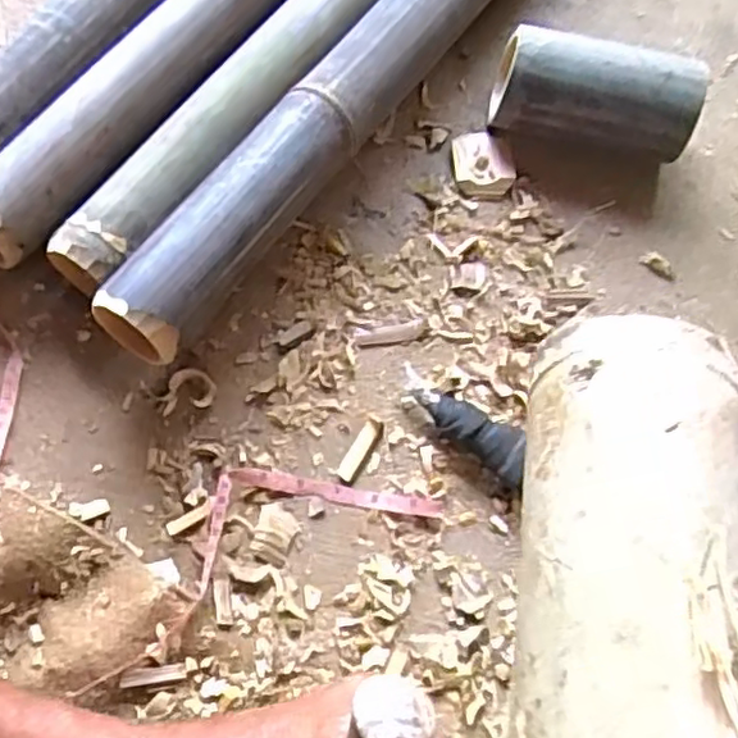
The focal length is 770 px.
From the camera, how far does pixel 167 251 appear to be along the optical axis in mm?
457

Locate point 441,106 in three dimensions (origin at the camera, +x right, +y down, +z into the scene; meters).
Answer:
(0.058, -0.213, 0.624)

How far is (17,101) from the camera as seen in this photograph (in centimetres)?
50.8

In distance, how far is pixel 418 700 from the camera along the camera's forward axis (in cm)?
24.3

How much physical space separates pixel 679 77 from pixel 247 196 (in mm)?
331

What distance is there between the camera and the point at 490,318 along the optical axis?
1.873 ft

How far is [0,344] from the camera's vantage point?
51.6 centimetres

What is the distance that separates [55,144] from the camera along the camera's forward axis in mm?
498

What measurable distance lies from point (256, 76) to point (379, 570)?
352mm

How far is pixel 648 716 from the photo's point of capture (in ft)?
0.609

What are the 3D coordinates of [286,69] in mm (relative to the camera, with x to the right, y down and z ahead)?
(-59, -213, 538)

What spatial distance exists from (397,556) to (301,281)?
203 millimetres

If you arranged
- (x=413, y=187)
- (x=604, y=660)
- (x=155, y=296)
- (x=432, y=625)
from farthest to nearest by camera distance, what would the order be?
(x=413, y=187)
(x=432, y=625)
(x=155, y=296)
(x=604, y=660)

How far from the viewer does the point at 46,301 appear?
0.527 m

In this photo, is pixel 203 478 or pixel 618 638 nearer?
pixel 618 638

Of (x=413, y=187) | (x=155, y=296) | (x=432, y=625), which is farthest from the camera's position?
(x=413, y=187)

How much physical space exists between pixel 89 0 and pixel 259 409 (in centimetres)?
31.9

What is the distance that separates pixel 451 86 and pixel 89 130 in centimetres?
29.4

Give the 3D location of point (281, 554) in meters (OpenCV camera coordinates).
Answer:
(-0.057, 0.118, 0.497)

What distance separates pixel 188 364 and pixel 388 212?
19.2cm

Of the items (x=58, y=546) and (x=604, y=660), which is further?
(x=58, y=546)

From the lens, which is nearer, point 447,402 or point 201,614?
point 201,614

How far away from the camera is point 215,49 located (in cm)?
55.2
